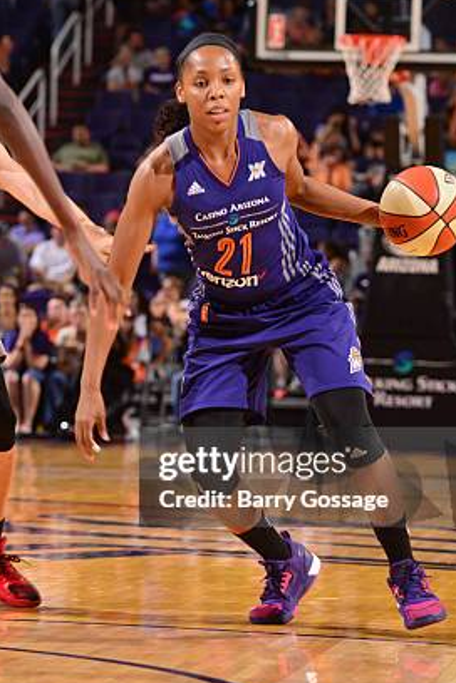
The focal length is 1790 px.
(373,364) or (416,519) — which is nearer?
(416,519)

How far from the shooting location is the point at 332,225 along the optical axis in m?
16.9

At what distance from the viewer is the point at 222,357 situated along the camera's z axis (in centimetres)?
608

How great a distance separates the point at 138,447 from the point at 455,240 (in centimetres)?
789

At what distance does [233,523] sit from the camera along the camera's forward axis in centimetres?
614

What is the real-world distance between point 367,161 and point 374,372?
10.9 feet

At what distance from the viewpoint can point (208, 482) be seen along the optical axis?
6030 mm

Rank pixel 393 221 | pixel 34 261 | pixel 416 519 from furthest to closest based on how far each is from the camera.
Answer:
pixel 34 261
pixel 416 519
pixel 393 221

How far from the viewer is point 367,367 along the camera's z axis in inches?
539

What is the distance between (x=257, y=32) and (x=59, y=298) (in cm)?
295

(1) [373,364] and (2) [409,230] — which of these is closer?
(2) [409,230]

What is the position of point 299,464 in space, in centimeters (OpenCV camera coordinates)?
(39, 68, 991)

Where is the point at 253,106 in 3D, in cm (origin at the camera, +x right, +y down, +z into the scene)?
(26, -236, 1785)

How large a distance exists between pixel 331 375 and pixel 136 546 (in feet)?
7.74

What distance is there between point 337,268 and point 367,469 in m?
8.80

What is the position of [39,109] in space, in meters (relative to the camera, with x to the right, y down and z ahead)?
(-2.09, -2.57, 19.72)

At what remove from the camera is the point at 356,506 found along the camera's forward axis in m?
8.97

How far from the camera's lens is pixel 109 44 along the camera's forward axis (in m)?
21.8

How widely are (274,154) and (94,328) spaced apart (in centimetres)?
97

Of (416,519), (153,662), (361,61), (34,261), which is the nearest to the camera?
(153,662)

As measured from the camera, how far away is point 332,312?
6.11m

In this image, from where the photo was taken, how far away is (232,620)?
6.06m

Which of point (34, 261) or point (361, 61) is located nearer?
point (361, 61)
